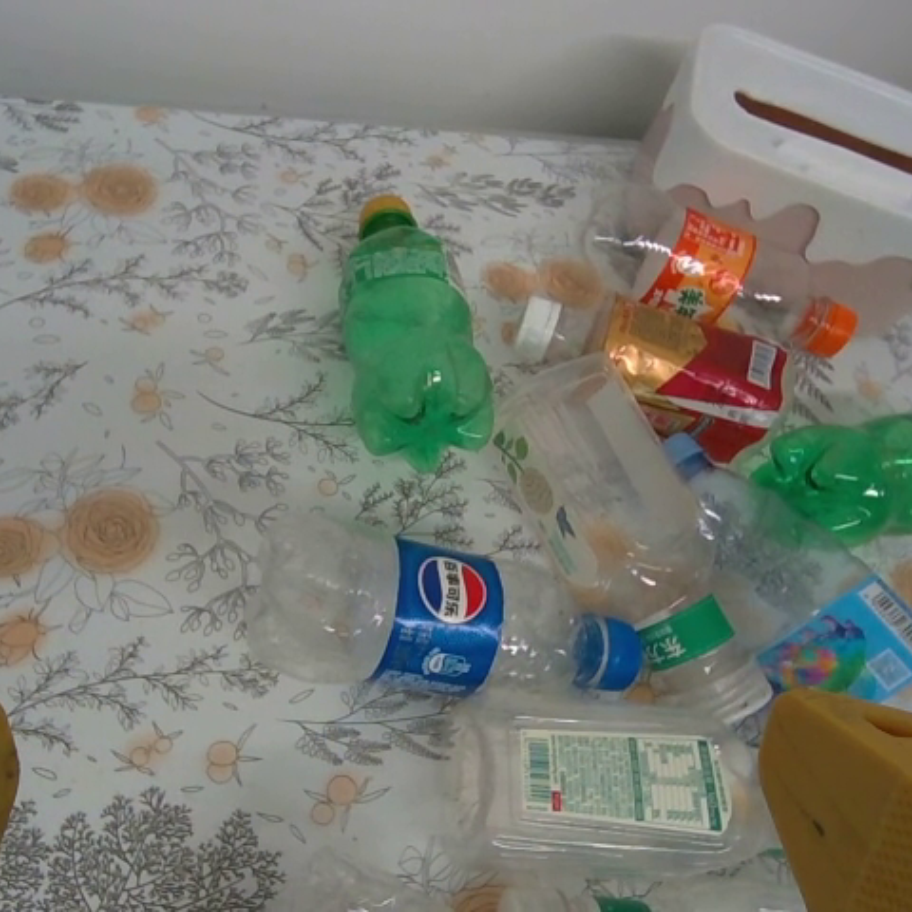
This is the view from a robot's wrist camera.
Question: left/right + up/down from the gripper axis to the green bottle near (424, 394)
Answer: right 1.7 centimetres / down 3.8 centimetres

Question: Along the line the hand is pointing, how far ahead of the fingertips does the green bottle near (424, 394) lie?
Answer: 22.2 centimetres

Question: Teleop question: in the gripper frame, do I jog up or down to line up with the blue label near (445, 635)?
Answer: down

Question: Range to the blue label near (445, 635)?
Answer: 26.6 centimetres

